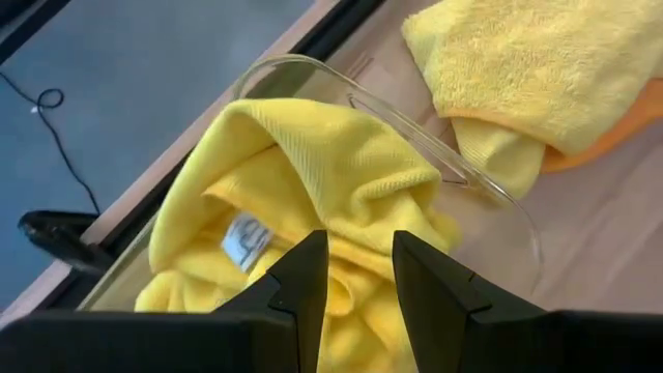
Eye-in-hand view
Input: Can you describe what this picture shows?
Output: A black two-fingered gripper is above a clear container holding yellow cloth, with more yellow and orange cloth beside it on a light tabletop.
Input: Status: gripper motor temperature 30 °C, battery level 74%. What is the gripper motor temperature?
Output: The gripper motor temperature is 30 °C.
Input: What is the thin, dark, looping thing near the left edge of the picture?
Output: A black cable
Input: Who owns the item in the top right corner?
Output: I can't tell who owns it from the photo.
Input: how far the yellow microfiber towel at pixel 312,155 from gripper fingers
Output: 0.063 m away.
